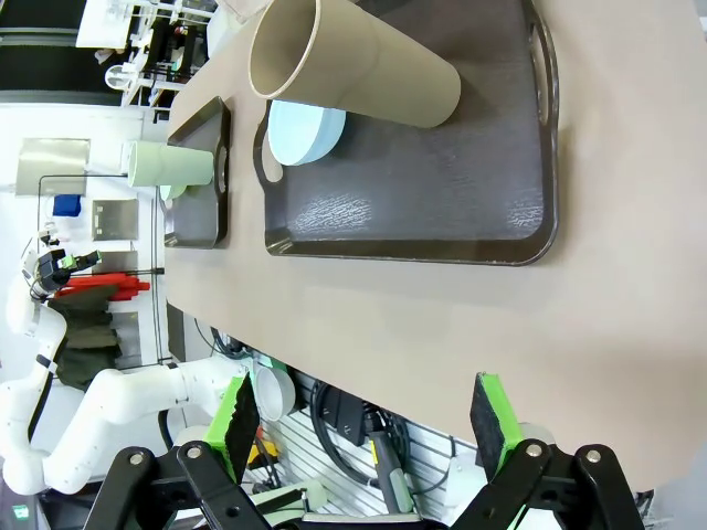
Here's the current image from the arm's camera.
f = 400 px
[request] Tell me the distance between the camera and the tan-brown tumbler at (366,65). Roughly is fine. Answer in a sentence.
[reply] The distance between the camera and the tan-brown tumbler at (366,65) comes out to 23 cm.
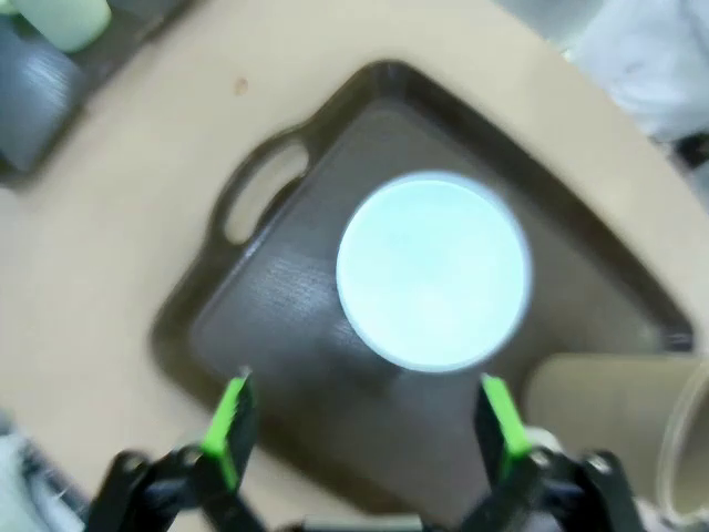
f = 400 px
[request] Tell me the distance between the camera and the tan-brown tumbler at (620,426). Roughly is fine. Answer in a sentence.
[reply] The distance between the camera and the tan-brown tumbler at (620,426) comes out to 16 cm.
